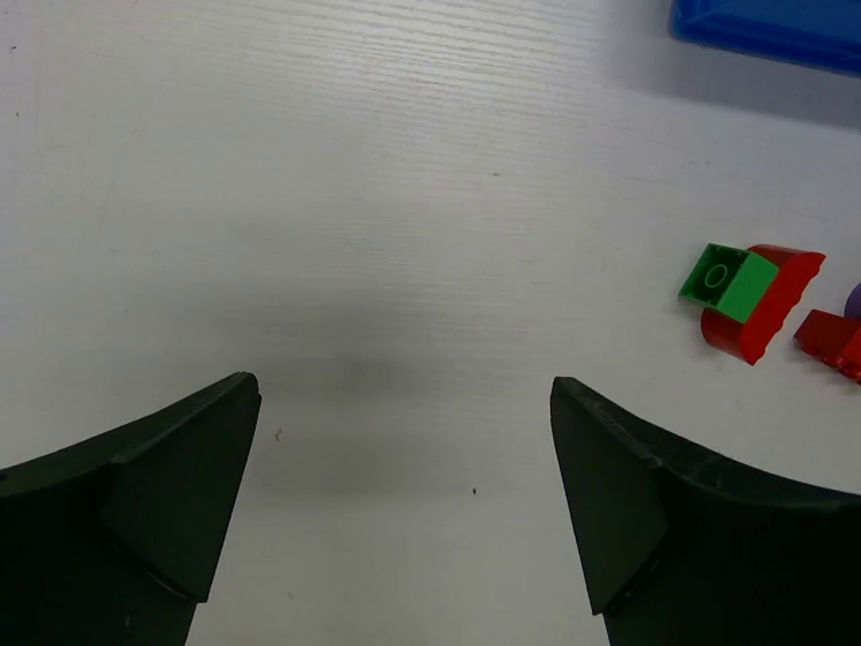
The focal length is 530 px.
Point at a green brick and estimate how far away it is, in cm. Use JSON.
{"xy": [728, 281], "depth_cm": 25.9}
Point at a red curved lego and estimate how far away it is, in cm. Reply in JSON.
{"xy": [743, 339], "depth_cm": 26.5}
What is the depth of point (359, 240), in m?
0.26
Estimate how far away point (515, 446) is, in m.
0.30
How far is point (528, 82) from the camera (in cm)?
24.6
